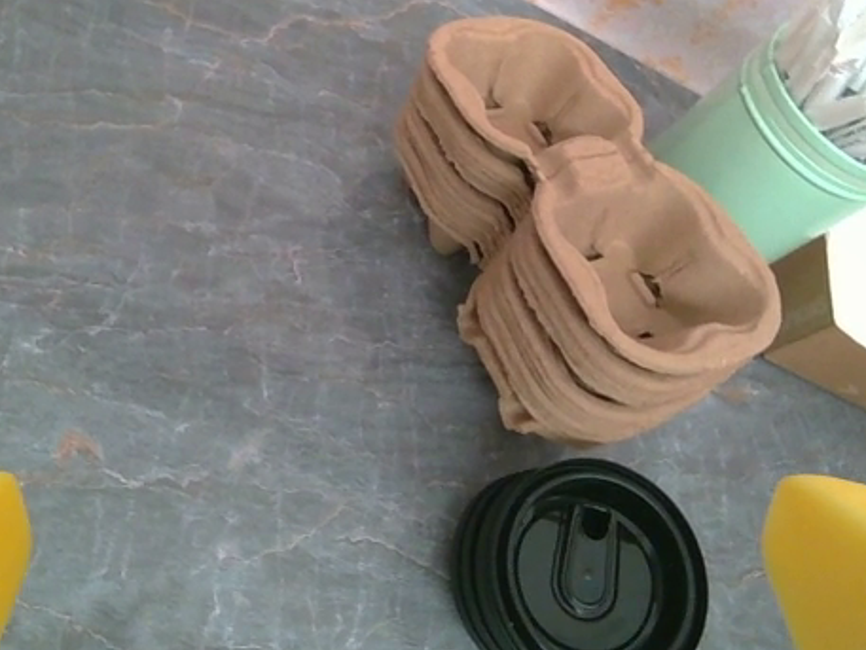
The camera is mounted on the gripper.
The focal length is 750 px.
The move that takes the tool tip to the round black plastic lid near (580, 573), in its own frame, is 8 cm right, 20 cm down and 15 cm forward.
The gap from the gripper tips to the mint-green tumbler near (774, 165) is around 35 cm.
